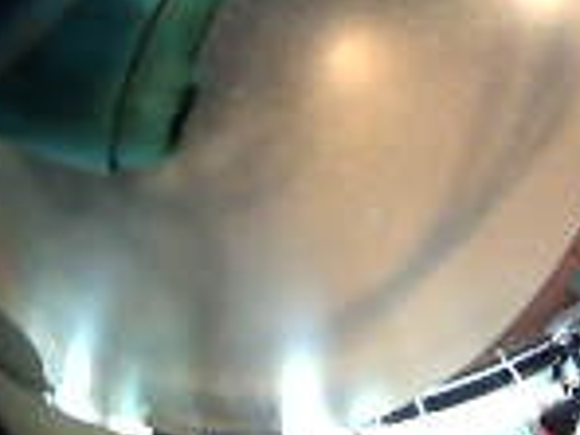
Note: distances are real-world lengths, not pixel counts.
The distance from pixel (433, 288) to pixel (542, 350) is 2.93 m.
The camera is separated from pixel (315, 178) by 0.07 m.
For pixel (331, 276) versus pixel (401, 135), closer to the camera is pixel (401, 135).
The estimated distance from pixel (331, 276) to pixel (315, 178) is 0.04 m.
